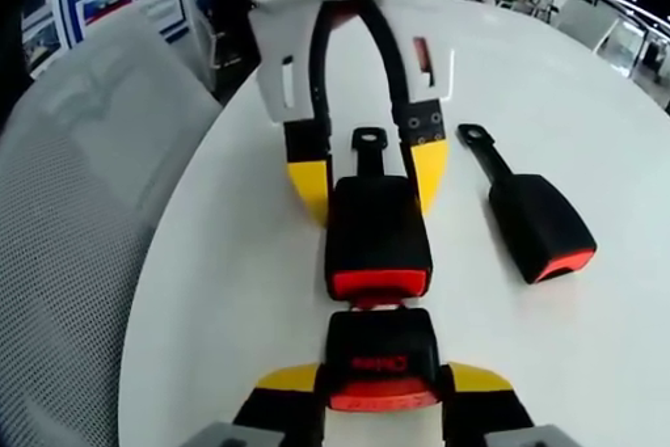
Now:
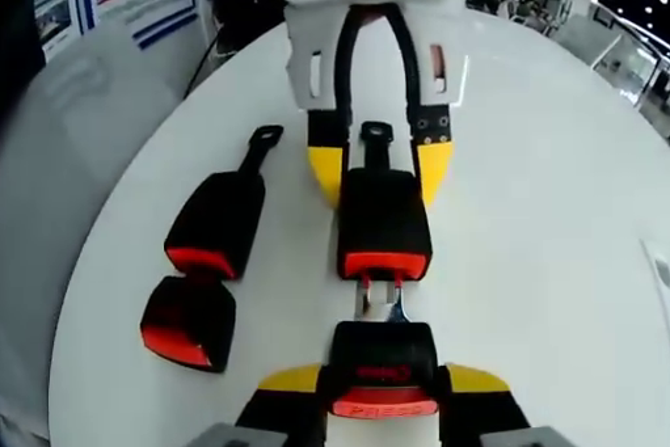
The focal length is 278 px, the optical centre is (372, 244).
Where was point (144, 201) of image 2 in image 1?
[225, 220]
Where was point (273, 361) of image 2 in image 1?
hidden
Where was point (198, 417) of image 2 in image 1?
out of view
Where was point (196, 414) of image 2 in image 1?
out of view
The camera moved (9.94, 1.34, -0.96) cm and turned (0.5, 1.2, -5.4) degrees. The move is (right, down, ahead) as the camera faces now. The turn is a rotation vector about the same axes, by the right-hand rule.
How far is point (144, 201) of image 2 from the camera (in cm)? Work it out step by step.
Match in image 1: (225, 220)
Lens distortion: too large to triangulate
Depth: about 18.7 cm
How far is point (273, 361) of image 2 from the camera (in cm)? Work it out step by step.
Match in image 1: hidden, so can't triangulate
Depth: about 13.4 cm
